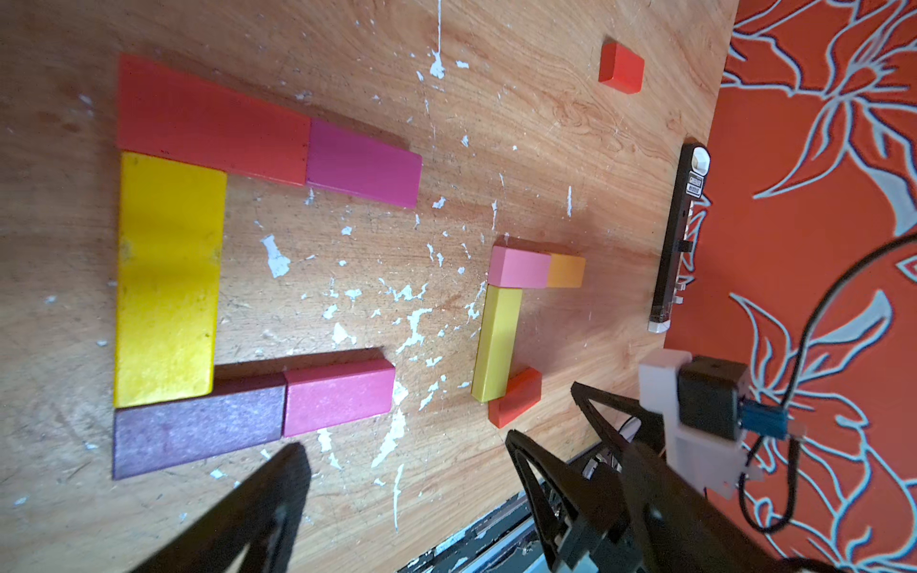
how much sideways and how much vertical for the gripper to target the purple block at (355, 165)
In m, please. No need to be exact. Number only. Count right and down as positive.
-0.05, -0.06

In the gripper frame, what is the left/right and up/down move toward the long yellow block at (173, 196), in m? No need to be exact. Number only. Use signs: + is right and down.
-0.11, -0.06

fingertips to the purple block at (355, 165), forward component along the tool axis only, in m? No need to be exact. Number only.
0.10

